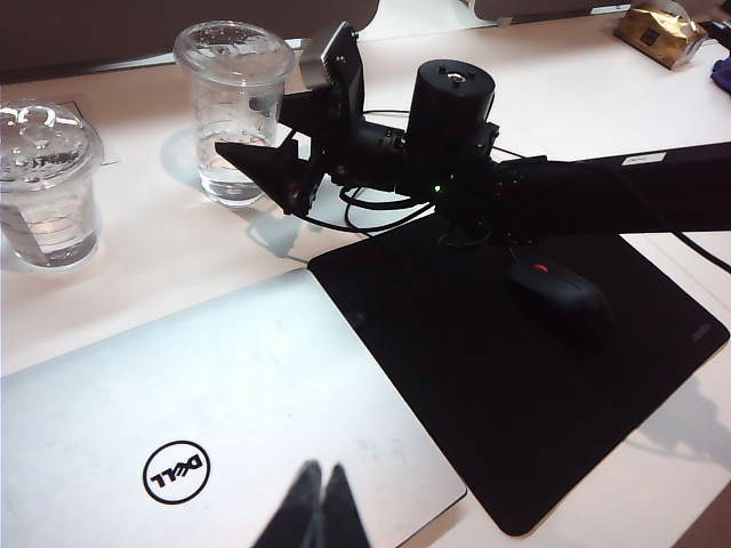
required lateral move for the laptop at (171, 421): left
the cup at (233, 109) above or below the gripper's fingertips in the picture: above
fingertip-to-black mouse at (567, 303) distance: 43.9 cm
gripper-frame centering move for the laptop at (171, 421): left 13.1 cm, down 17.9 cm
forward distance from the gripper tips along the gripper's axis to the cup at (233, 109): 37.4 cm
